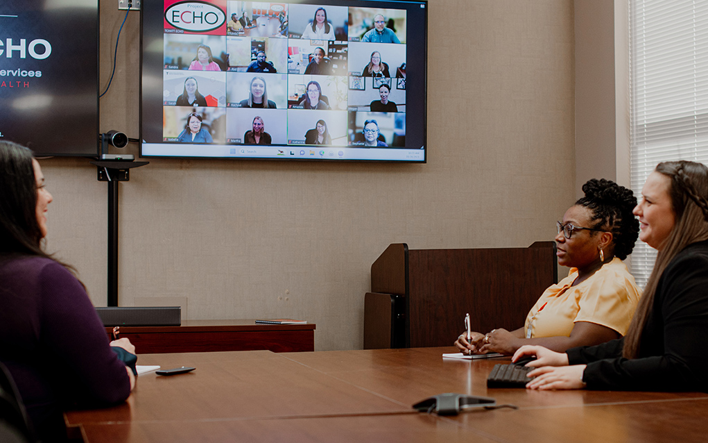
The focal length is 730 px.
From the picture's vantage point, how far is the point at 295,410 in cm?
166

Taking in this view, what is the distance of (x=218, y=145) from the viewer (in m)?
4.09

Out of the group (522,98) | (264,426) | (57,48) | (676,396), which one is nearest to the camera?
(264,426)

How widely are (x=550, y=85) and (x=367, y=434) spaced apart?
3759mm

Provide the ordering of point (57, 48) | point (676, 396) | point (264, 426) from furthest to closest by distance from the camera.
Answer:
point (57, 48), point (676, 396), point (264, 426)

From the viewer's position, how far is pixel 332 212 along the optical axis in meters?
4.32

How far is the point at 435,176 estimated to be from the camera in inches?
177

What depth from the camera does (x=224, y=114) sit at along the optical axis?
4.10 m

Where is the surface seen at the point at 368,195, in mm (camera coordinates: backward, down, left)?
(-4376, -155, -86)

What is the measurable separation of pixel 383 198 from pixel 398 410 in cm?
280

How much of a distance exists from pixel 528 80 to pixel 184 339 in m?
2.67

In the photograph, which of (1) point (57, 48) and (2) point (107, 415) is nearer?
(2) point (107, 415)

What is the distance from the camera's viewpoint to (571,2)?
4792 mm

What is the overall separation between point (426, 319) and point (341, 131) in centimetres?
124

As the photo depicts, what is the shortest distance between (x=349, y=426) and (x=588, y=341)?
1178mm

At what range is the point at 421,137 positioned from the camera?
4.38m

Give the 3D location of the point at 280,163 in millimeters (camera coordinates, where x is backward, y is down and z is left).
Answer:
(-4256, -336, 427)

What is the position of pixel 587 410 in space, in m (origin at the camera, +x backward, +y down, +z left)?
(-1.68, 0.43, -0.53)

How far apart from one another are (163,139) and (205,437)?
2.88 metres

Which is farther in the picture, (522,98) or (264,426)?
(522,98)

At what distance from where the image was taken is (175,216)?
4.10 m

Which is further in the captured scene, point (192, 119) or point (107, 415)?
point (192, 119)

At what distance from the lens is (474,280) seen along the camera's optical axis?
12.4ft
